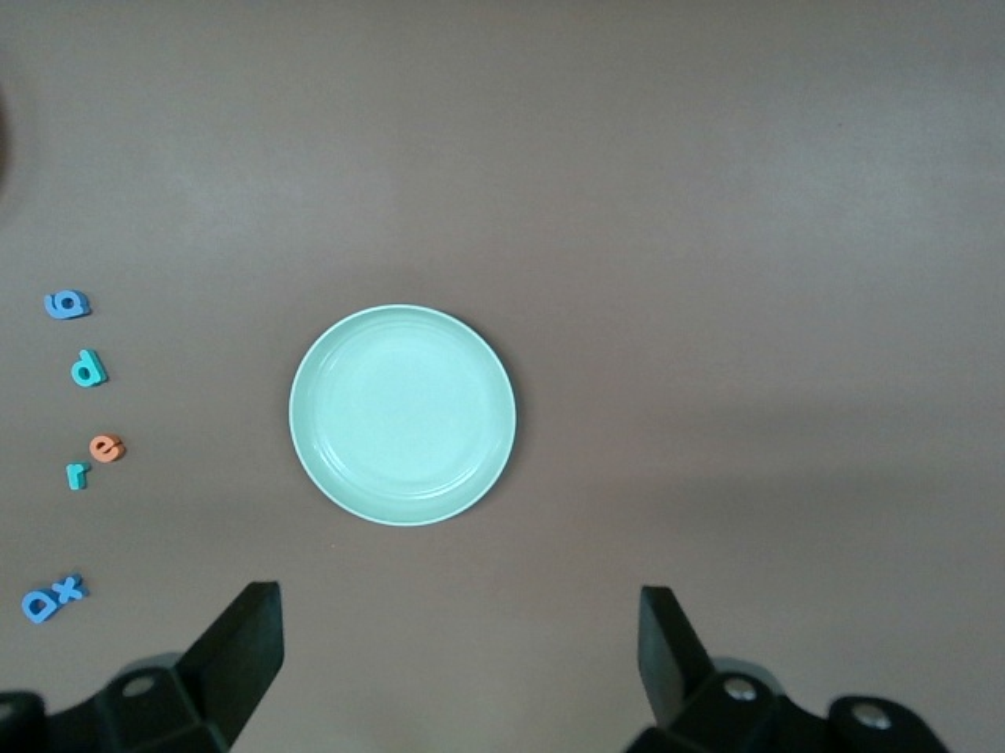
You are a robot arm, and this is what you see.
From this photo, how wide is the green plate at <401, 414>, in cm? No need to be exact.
around 20 centimetres

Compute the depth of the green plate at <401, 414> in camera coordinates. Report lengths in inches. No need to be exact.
around 22 inches

